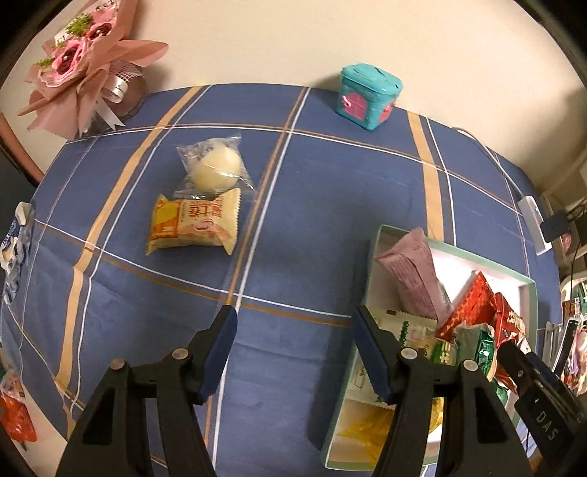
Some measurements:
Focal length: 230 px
estimated 3D distance, the packet at (196, 224) to the wrapped bun at (217, 167) ... 0.066 m
depth reading for the packet at (196, 224) ... 0.189 m
the wrapped bun at (217, 167) z distance from camera ... 0.210 m
